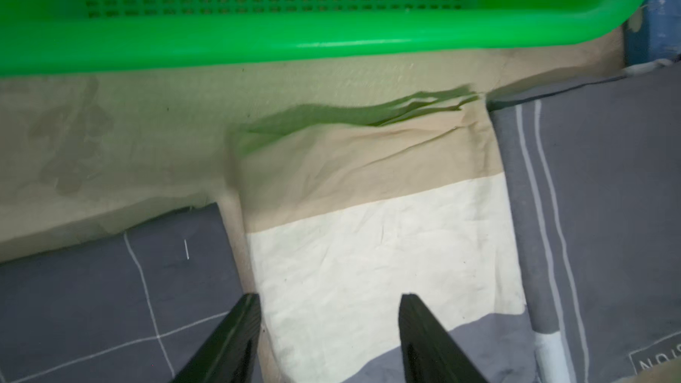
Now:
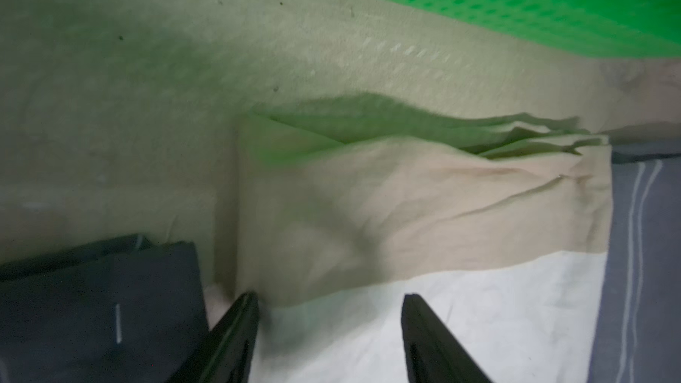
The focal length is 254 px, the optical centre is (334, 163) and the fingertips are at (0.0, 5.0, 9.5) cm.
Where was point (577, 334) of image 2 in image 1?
[497, 238]
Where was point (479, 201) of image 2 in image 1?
[380, 153]
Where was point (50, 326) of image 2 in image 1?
[156, 248]
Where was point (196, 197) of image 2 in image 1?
[216, 181]
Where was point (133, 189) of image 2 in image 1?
[184, 182]
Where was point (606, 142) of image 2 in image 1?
[482, 96]
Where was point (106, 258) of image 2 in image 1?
[176, 214]
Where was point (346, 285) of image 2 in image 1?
[303, 216]
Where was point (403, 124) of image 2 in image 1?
[329, 117]
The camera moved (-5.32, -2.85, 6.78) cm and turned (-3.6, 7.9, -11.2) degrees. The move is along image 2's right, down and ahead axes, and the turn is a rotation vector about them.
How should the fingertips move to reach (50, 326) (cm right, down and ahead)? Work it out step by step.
Match in image 1: (156, 248)
Lens distortion: small
Without the rotation = (156, 248) rotated by (3.6, -7.9, 11.2) degrees = (88, 197)
Parallax in y = 197 - 326 = -129 px
Pixels from centre = 197 - 163 = 34 px
Depth = (focal length · move down - pixels from centre · move ahead) / parallax = (254 · (-2.85) - 34 · 6.78) / (-129) = (-723.9 - 230.52) / (-129) = -954.42 / (-129) = 7.4 cm
Right of the camera ≈ -8.3 cm
Down from the camera ≈ 4.5 cm
Offset = (right, down, depth) - fingertips = (-8.3, 4.5, 7.4) - (0.0, 5.0, 9.5) = (-8.3, -0.5, -2.1) cm
Between the fingers? no
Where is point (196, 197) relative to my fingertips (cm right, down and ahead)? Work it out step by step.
Match in image 1: (216, 181)
Lens distortion: small
Without the rotation = (216, 181) rotated by (3.6, -7.9, 11.2) degrees = (171, 137)
Parallax in y = 137 - 197 = -60 px
Pixels from centre = 137 - 163 = -26 px
Depth = (focal length · move down - pixels from centre · move ahead) / parallax = (254 · (-2.85) - (-26) · 6.78) / (-60) = (-723.9 - (-176.28)) / (-60) = -547.62 / (-60) = 9.1 cm
Right of the camera = (x - centre x) · depth / focal length = (196 - 334) · 9.1 / 254 = -4.9 cm
Down from the camera = (y - centre y) · depth / focal length = (197 - 163) · 9.1 / 254 = 1.2 cm
Offset = (right, down, depth) - fingertips = (-4.9, 1.2, 9.1) - (0.0, 5.0, 9.5) = (-4.9, -3.8, -0.4) cm
Between the fingers? no
